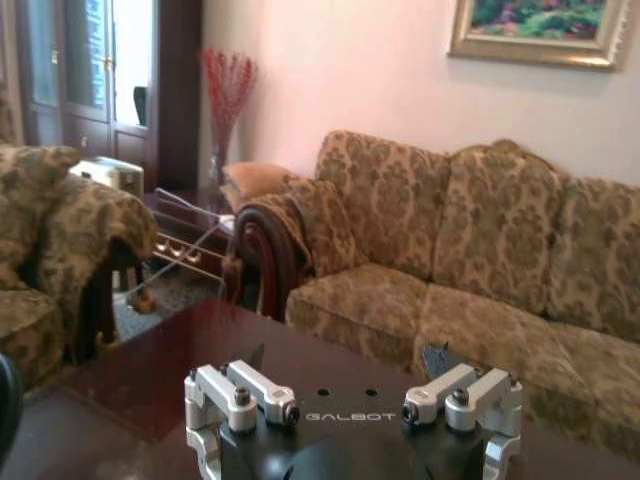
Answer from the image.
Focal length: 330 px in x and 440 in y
Comparing pixel (182, 275) with pixel (126, 75), the nearer to the camera is pixel (182, 275).
The front-to-back separation from pixel (24, 317) back to pixel (281, 125) is 1.48 m.
The estimated depth of pixel (357, 36) from the camera is 2.15 m.
Of pixel (266, 109) and pixel (565, 130), the one farther from the camera is pixel (266, 109).
